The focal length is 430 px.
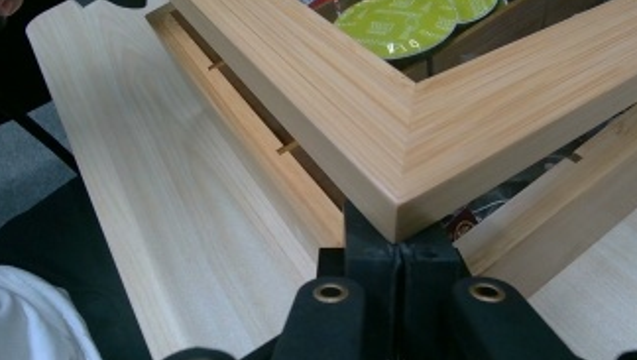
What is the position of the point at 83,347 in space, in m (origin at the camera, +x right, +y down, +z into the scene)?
(-0.145, 0.104, 0.268)

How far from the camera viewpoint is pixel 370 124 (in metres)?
0.085

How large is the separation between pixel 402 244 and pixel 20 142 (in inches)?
74.00

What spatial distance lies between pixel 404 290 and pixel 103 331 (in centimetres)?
27.3

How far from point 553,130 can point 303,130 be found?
0.168 feet

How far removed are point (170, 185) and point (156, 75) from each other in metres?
0.120

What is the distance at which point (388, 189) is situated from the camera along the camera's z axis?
7.4cm

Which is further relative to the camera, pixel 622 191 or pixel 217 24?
pixel 622 191

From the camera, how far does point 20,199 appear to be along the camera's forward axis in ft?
4.650

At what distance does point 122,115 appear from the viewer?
0.325 metres

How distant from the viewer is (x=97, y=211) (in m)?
0.271

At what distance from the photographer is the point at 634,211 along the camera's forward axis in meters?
0.187

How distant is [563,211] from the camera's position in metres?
0.119

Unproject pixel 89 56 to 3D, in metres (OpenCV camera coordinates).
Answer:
(-0.200, -0.108, 0.390)

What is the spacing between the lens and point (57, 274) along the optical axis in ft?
1.024

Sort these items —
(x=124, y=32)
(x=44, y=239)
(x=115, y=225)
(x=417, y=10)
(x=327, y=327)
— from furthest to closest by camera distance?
(x=124, y=32) > (x=44, y=239) > (x=115, y=225) > (x=417, y=10) > (x=327, y=327)

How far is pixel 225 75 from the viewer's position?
198 millimetres

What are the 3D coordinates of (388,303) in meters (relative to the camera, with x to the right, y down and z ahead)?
(0.013, 0.022, 0.076)

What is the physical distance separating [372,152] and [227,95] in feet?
0.397

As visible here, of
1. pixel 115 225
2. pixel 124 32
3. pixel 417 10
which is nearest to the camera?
pixel 417 10

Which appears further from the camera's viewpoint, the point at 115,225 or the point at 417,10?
the point at 115,225

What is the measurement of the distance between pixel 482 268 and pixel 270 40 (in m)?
0.078

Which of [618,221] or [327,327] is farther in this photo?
[618,221]
